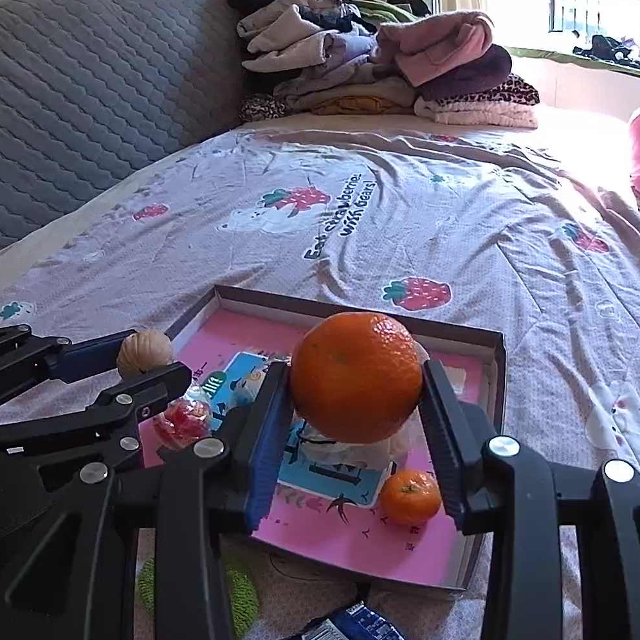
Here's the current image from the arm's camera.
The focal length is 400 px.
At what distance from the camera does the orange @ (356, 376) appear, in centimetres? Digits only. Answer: 10.1
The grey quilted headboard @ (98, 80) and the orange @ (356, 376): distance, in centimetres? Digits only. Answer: 102.2
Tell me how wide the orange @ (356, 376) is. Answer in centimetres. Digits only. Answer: 3.7
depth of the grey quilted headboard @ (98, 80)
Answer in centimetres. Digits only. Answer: 73.1
